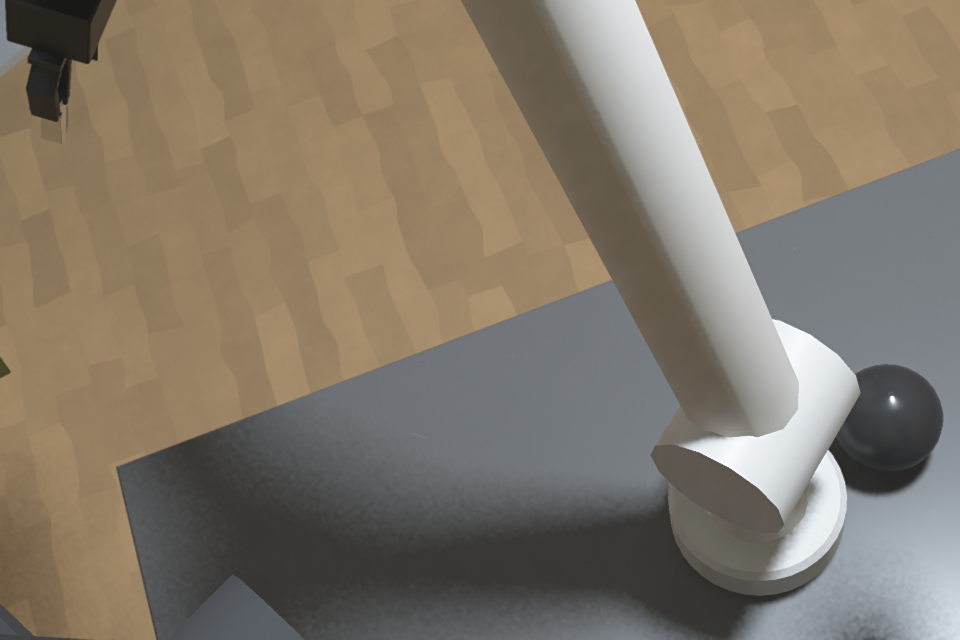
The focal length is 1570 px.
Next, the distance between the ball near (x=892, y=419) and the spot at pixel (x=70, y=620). about 1.354 m
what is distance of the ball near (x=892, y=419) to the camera about 0.941 m
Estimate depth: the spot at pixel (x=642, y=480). about 1.016 m
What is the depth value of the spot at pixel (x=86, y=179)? about 2.345 m
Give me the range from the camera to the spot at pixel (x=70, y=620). about 2.005 m
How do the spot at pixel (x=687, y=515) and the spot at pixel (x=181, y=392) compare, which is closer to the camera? the spot at pixel (x=687, y=515)
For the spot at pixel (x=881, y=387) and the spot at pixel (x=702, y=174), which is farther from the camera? the spot at pixel (x=881, y=387)
